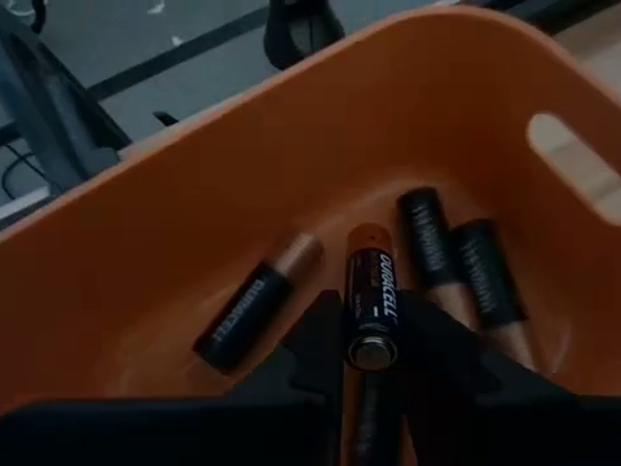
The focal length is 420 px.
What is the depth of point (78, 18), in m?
1.398
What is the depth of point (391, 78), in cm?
10.8
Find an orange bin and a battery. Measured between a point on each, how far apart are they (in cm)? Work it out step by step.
Orange bin: at (67, 312), depth ≈ 10.7 cm
Battery: at (371, 273), depth ≈ 10.6 cm
Gap in the image plane ≈ 7.9 cm
Depth gap = 10.7 - 10.6 = 0.1 cm
Straight-line distance = √(gap in the image plane² + depth gap²) = √(7.9² + 0.1²) = 7.9 cm
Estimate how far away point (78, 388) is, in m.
0.120
